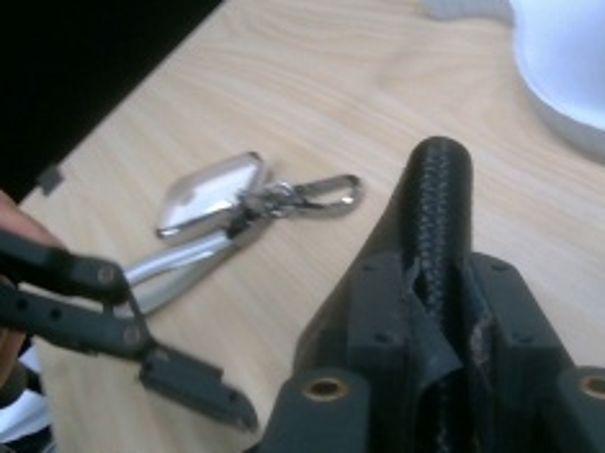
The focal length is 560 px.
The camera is 6.2 inches above the work surface.
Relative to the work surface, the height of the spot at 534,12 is 0.6 inches.
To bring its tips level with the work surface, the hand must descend 2.8 inches.
